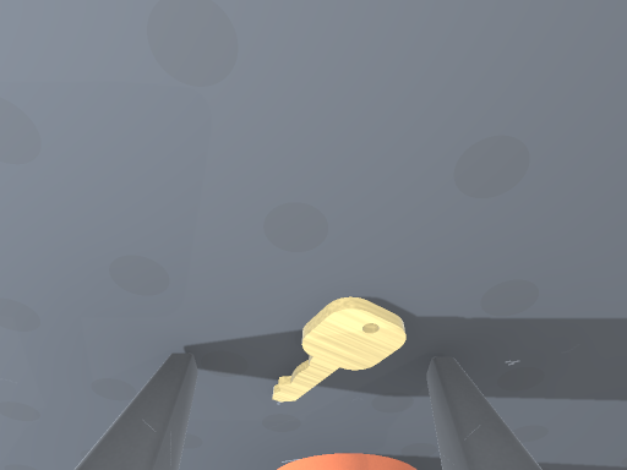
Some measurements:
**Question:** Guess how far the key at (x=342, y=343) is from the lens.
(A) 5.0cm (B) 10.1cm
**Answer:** (B)

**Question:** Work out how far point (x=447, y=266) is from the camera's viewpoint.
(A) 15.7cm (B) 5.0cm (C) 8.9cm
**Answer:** (C)

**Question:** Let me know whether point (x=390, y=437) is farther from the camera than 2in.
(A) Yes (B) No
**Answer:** (A)

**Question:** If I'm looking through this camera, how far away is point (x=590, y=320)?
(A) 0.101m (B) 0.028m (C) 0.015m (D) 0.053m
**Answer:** (A)

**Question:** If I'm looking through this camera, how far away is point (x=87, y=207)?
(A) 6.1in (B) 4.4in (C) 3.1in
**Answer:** (C)

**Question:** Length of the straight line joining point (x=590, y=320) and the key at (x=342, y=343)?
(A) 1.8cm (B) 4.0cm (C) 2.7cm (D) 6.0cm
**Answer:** (D)

